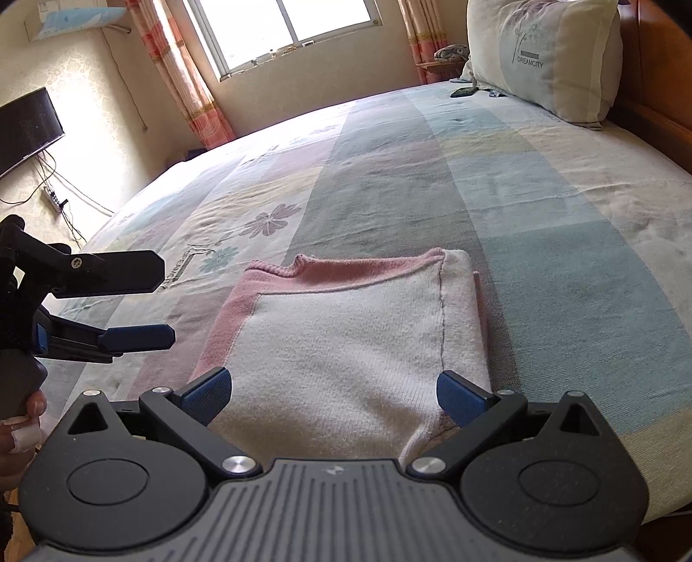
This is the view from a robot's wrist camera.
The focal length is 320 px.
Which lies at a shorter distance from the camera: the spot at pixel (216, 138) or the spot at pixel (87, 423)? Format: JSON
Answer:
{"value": "spot at pixel (87, 423)"}
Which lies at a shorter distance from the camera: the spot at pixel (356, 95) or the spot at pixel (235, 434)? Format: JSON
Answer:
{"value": "spot at pixel (235, 434)"}
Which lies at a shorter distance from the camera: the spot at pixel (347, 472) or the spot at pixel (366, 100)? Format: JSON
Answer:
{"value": "spot at pixel (347, 472)"}
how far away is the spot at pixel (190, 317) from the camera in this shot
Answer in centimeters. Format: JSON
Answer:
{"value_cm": 39.2}
